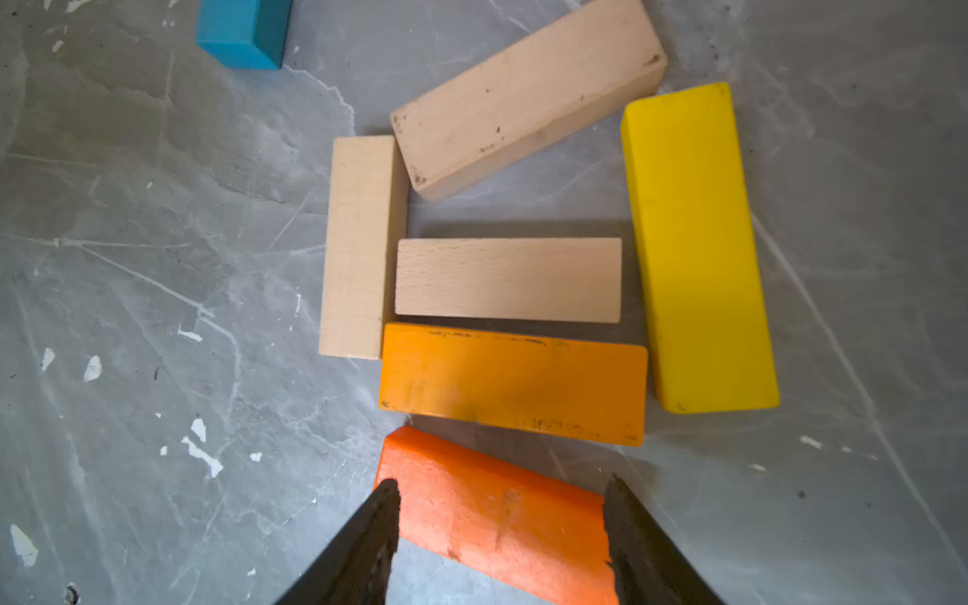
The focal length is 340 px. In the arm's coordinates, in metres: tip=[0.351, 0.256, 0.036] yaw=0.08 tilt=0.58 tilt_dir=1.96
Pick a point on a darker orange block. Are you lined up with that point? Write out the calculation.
Darker orange block: at (497, 513)
Going straight down, the gripper lands at: (505, 478)
Error right in the image ≈ -0.002 m
Error up in the image ≈ -0.010 m
Image right, in the arm's axes = (cos(yaw), sin(yaw)) = (cos(0.08), sin(0.08)) = (0.997, 0.080)
Image up, in the arm's axes = (-sin(yaw), cos(yaw)) = (-0.080, 0.997)
Move = error right × image right + error up × image up = -0.002 × (0.997, 0.080) + (-0.010) × (-0.080, 0.997) = (-0.001, -0.010) m
Goal = tip + move = (0.351, 0.256) + (-0.001, -0.010) = (0.350, 0.246) m
Length of the move = √((-0.001)² + (-0.010)²) = 0.010 m
Lined up (within 0.02 m)? 0.010 < 0.02, so yes
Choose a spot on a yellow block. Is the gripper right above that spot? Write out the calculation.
Yellow block: at (696, 246)
Going straight down, the gripper lands at: (505, 478)
Error right in the image ≈ 0.059 m
Error up in the image ≈ 0.068 m
Image right, in the arm's axes = (cos(yaw), sin(yaw)) = (cos(0.08), sin(0.08)) = (0.997, 0.080)
Image up, in the arm's axes = (-sin(yaw), cos(yaw)) = (-0.080, 0.997)
Move = error right × image right + error up × image up = 0.059 × (0.997, 0.080) + 0.068 × (-0.080, 0.997) = (0.053, 0.073) m
Goal = tip + move = (0.351, 0.256) + (0.053, 0.073) = (0.404, 0.329) m
Length of the move = √(0.053² + 0.073²) = 0.090 m
Lined up (within 0.02 m)? 0.090 ≥ 0.02, so no
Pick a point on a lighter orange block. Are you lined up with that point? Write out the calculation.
Lighter orange block: at (514, 384)
Going straight down, the gripper lands at: (505, 478)
Error right in the image ≈ 0.003 m
Error up in the image ≈ 0.027 m
Image right, in the arm's axes = (cos(yaw), sin(yaw)) = (cos(0.08), sin(0.08)) = (0.997, 0.080)
Image up, in the arm's axes = (-sin(yaw), cos(yaw)) = (-0.080, 0.997)
Move = error right × image right + error up × image up = 0.003 × (0.997, 0.080) + 0.027 × (-0.080, 0.997) = (0.001, 0.027) m
Goal = tip + move = (0.351, 0.256) + (0.001, 0.027) = (0.352, 0.283) m
Length of the move = √(0.001² + 0.027²) = 0.027 m
Lined up (within 0.02 m)? 0.027 ≥ 0.02, so no
